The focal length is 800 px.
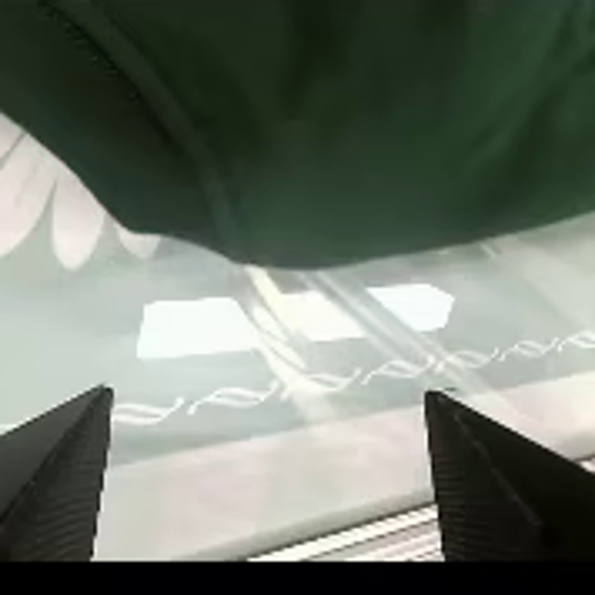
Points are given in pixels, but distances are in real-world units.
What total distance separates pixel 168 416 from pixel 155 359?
2.5 centimetres

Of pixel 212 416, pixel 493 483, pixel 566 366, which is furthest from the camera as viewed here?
pixel 566 366

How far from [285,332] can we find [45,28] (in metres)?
0.132

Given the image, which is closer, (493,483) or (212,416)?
(493,483)

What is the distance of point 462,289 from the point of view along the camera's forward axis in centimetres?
30.4

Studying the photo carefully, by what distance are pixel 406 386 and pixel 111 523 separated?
121 mm

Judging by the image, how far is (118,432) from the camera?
251 millimetres

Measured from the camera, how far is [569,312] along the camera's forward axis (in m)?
0.348

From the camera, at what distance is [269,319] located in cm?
26.1

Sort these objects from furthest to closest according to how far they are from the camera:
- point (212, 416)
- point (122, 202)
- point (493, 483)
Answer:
1. point (212, 416)
2. point (122, 202)
3. point (493, 483)

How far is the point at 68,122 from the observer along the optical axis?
0.179 m

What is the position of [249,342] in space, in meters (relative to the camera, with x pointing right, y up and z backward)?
(-0.016, -0.015, -0.260)

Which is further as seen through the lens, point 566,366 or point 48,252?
point 566,366

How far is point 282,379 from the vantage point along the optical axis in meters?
0.277

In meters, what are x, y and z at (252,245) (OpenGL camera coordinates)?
(-0.013, 0.015, -0.231)

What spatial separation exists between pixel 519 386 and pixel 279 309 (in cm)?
14.3

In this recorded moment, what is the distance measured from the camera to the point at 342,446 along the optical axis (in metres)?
0.311

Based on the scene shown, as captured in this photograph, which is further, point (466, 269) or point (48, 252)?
point (466, 269)

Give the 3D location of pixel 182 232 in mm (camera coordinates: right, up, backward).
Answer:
(-32, 18, -220)

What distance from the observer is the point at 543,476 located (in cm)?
8.8

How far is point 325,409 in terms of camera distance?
0.296 metres

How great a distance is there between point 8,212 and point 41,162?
0.015 metres

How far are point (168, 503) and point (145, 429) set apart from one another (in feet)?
0.118
